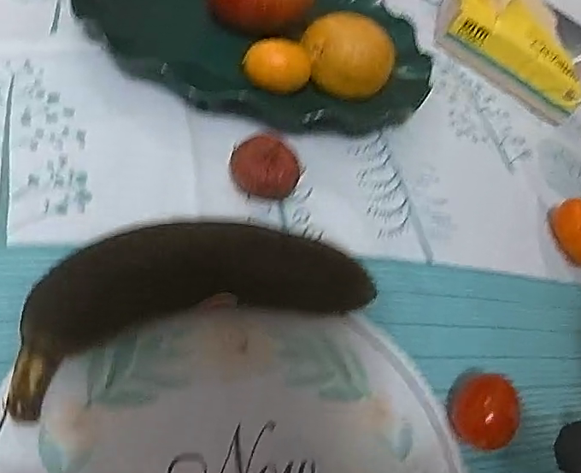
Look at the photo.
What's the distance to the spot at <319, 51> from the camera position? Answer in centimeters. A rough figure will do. It's about 30 cm away.
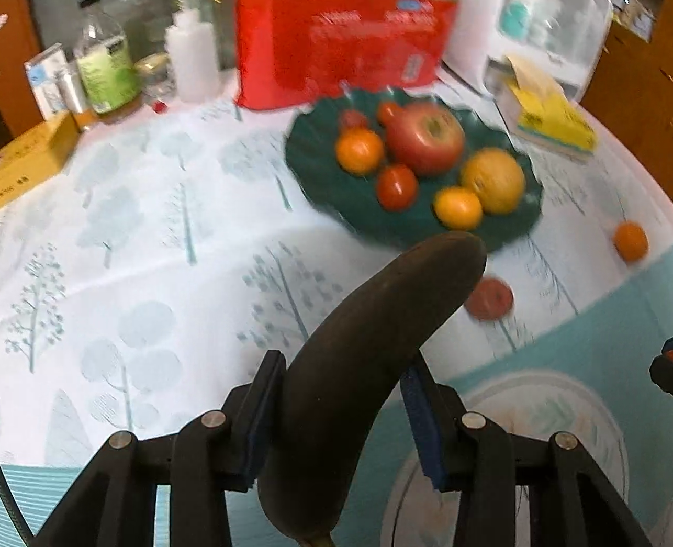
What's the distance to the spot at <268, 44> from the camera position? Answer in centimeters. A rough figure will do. It's about 25 cm away.
